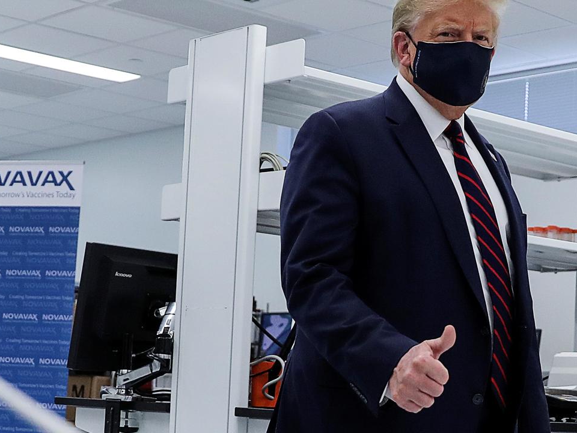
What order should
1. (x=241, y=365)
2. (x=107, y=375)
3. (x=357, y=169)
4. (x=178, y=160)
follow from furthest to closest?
1. (x=178, y=160)
2. (x=107, y=375)
3. (x=241, y=365)
4. (x=357, y=169)

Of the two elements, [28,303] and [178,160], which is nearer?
[28,303]

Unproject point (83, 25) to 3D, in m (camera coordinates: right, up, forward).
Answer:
(-1.32, 1.23, 6.00)

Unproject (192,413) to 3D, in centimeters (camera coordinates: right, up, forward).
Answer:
(-26, -54, 253)

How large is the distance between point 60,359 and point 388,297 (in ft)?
12.4

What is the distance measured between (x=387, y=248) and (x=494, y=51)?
18.6 inches

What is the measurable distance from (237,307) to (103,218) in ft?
24.1

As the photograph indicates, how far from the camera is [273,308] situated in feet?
25.8

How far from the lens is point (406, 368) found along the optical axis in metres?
1.05

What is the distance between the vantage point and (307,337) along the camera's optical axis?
49.4 inches

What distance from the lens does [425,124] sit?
140cm

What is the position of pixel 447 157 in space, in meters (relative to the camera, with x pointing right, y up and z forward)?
(0.23, 0.09, 1.37)

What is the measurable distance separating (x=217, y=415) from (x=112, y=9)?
12.3 feet

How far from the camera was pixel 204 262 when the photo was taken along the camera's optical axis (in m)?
2.56

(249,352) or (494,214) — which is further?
(249,352)

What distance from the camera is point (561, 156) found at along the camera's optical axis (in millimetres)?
3530

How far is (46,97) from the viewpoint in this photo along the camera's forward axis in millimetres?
7882

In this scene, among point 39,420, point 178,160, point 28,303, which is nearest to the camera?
point 39,420

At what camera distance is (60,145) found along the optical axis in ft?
32.3

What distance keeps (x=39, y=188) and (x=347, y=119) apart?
3.78 m

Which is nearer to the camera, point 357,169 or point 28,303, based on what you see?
point 357,169

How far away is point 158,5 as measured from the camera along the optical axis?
549 centimetres

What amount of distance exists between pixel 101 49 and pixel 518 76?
9.74 ft
